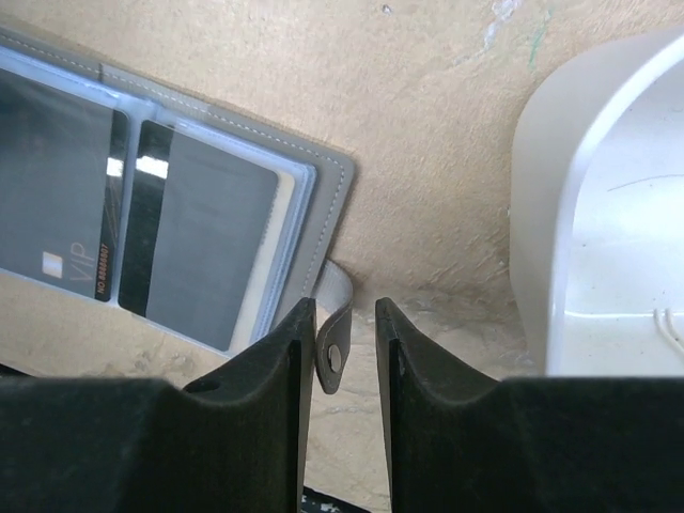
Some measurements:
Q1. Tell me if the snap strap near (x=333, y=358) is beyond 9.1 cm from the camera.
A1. Yes

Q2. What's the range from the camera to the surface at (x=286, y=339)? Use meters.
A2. Roughly 0.103 m from the viewpoint.

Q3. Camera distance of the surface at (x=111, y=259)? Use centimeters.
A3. It's 18.9 cm away.

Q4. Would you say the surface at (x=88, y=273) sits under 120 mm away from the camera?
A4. No

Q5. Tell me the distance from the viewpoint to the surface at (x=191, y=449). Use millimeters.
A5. Around 43 mm.

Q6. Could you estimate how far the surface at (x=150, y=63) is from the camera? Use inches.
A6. Looks like 6.0 in.

